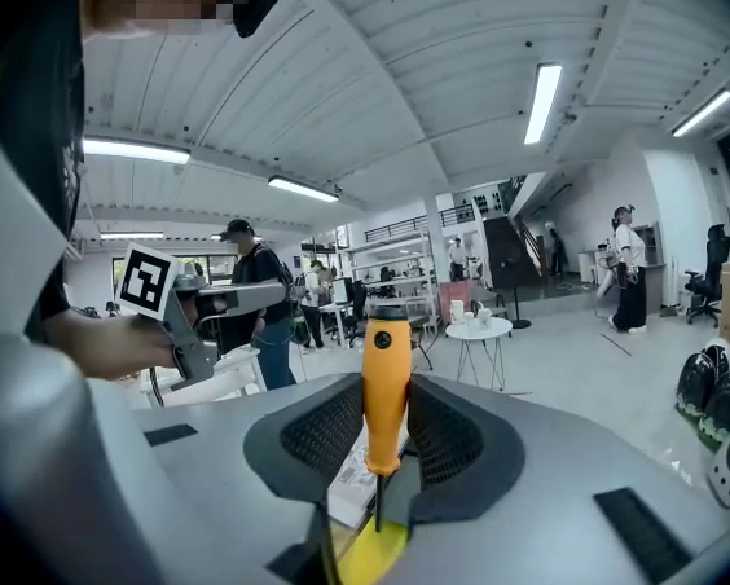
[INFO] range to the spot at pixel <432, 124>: 6.3 feet
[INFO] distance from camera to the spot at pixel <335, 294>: 12.1 feet
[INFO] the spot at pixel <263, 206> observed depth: 12.8 feet
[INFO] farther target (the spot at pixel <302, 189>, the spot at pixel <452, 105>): The spot at pixel <302, 189>
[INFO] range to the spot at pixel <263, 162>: 7.9 feet
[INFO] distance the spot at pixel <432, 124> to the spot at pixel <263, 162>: 7.9 feet
